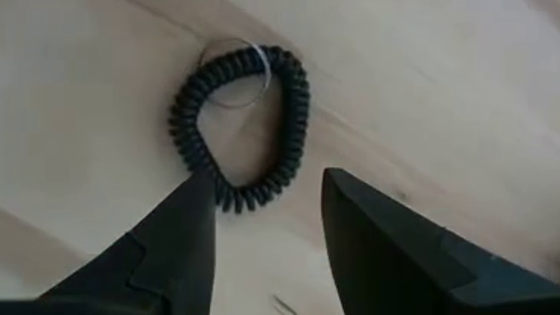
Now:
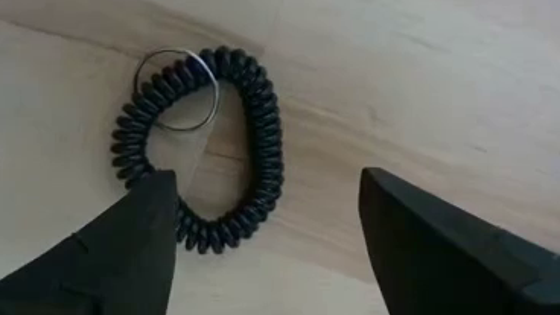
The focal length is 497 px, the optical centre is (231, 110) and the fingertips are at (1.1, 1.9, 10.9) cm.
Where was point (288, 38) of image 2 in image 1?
[323, 52]
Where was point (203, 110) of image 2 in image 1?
[249, 94]
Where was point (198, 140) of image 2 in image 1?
[238, 118]
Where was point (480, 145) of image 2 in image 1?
[447, 164]
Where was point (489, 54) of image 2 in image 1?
[466, 95]
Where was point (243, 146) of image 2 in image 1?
[273, 130]
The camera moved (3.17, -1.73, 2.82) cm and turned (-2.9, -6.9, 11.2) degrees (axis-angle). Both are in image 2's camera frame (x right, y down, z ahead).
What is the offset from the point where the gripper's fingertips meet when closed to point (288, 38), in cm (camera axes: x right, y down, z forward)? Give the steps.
Same point in image 1: (323, 52)
Lens distortion: small
With the camera's turn undone = (323, 52) rotated by (2.9, 6.9, -11.2) degrees = (371, 1)
Shift in x = 371 - 288 = 83 px
Pixels from centre = 371 - 231 = 140 px
Depth = (focal length * move right - pixels from centre * move ahead) / shift = (497 * 3.17 - 140 * 2.82) / 83 = (1575.49 - 394.8) / 83 = 1180.69 / 83 = 14.2 cm
Right of the camera = (x - centre x) * depth / focal length = (288 - 231) * 14.2 / 497 = 1.6 cm
Down from the camera = (y - centre y) * depth / focal length = (38 - 110) * 14.2 / 497 = -2.1 cm
From the fingertips = (right, down, depth) - fingertips = (1.6, -2.1, 14.2) - (1.1, 1.9, 10.9) = (0.5, -4.0, 3.3) cm
Is that point where the fingertips would close? no
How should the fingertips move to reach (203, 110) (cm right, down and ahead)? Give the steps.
Same point in image 1: (249, 94)
Lens distortion: small
With the camera's turn undone = (249, 94) rotated by (2.9, 6.9, -11.2) degrees = (303, 59)
Shift in x = 303 - 203 = 100 px
Pixels from centre = 303 - 231 = 72 px
Depth = (focal length * move right - pixels from centre * move ahead) / shift = (497 * 3.17 - 72 * 2.82) / 100 = (1575.49 - 203.04) / 100 = 1372.45 / 100 = 13.7 cm
Right of the camera = (x - centre x) * depth / focal length = (203 - 231) * 13.7 / 497 = -0.8 cm
Down from the camera = (y - centre y) * depth / focal length = (110 - 110) * 13.7 / 497 = 0.0 cm
From the fingertips = (right, down, depth) - fingertips = (-0.8, 0.0, 13.7) - (1.1, 1.9, 10.9) = (-1.9, -1.9, 2.8) cm
Is that point where the fingertips would close? no
